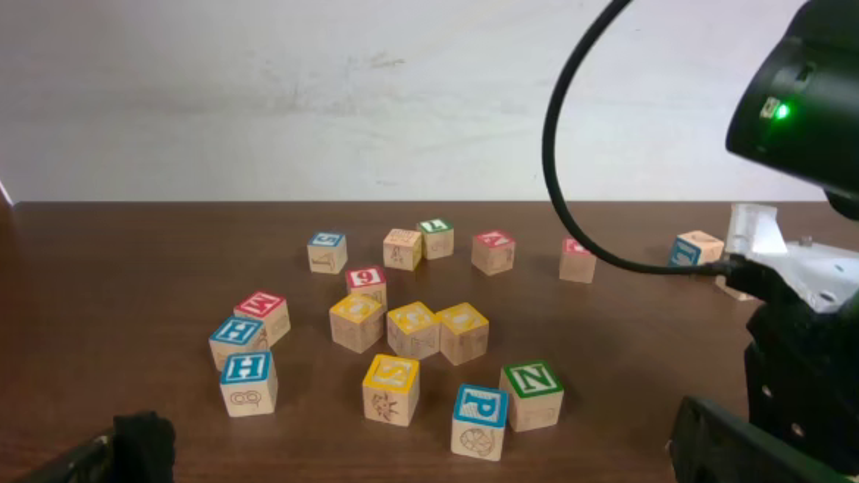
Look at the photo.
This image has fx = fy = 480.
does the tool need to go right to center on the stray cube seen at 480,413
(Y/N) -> Y
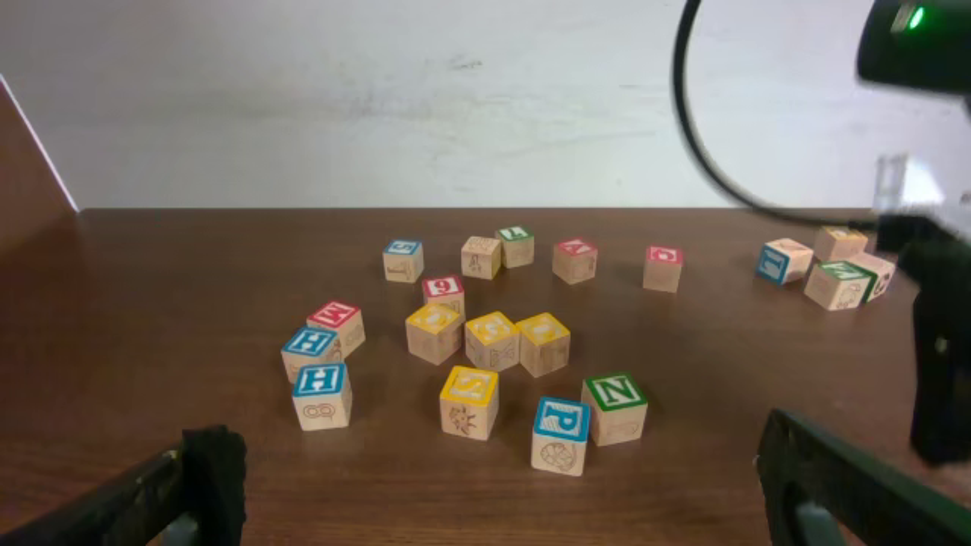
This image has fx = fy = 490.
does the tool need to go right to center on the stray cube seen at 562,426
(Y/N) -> Y
